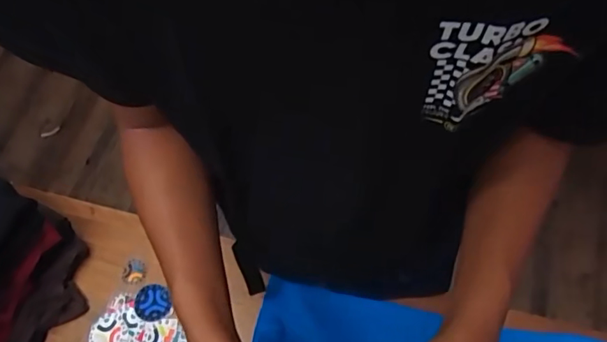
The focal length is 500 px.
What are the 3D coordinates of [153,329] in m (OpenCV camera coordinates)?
(-0.218, 0.230, 0.727)

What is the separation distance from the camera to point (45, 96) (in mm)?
1923

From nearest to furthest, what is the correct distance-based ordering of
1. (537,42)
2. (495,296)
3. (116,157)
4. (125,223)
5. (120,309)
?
(537,42)
(495,296)
(120,309)
(125,223)
(116,157)

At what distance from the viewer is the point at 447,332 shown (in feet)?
1.267

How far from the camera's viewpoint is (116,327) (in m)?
0.732

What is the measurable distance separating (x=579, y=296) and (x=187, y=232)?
142.0 centimetres

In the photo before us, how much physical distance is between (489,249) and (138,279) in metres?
0.547

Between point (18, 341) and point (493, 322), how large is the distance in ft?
2.087

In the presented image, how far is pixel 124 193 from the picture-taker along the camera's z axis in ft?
5.573

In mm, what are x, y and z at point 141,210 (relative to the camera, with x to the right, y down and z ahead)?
(-151, 37, 467)

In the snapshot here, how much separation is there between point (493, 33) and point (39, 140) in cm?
189.0

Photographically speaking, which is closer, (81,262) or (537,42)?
(537,42)

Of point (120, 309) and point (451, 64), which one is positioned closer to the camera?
point (451, 64)

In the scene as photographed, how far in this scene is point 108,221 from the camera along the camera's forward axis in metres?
0.822

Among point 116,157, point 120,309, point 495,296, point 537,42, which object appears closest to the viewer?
point 537,42

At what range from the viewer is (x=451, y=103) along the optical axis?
32.5cm

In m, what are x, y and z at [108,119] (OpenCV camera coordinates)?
(-0.735, -0.194, 1.893)

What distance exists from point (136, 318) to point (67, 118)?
1367 mm

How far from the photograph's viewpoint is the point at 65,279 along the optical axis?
0.750 m

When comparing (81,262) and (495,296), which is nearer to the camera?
(495,296)

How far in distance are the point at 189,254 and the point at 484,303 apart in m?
0.248

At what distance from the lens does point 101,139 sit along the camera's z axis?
6.034ft

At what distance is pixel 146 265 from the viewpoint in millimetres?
777
